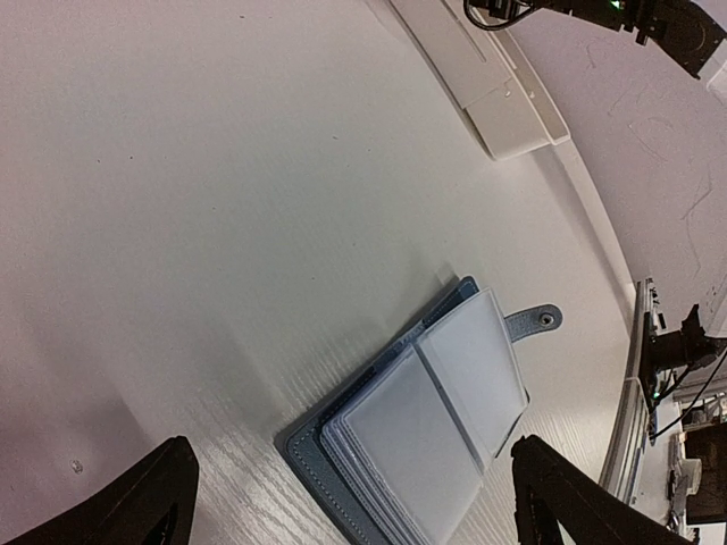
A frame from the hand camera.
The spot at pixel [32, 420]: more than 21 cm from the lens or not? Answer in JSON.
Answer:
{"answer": false}
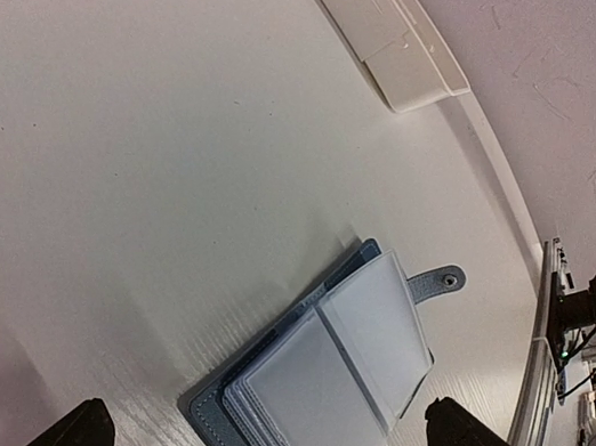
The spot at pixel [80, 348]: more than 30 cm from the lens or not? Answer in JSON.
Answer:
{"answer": false}
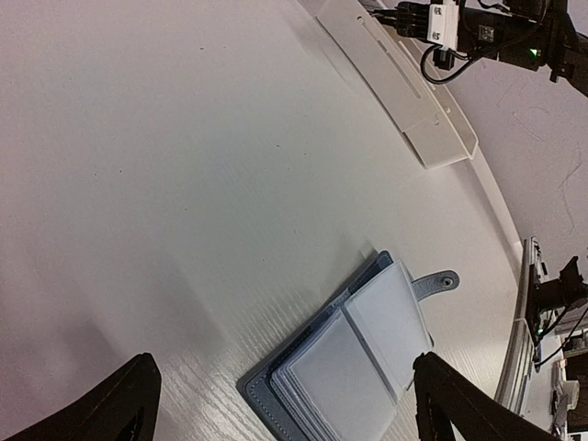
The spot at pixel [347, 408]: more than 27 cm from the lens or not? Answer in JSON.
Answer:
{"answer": false}
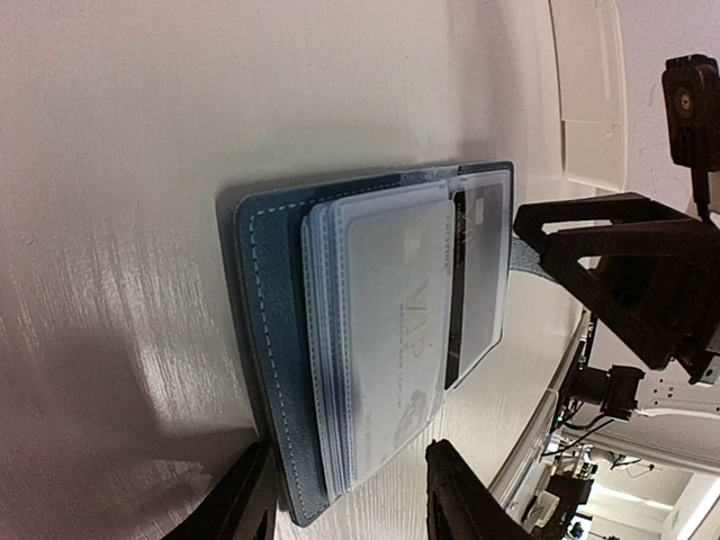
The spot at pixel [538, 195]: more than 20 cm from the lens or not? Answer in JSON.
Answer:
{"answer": true}
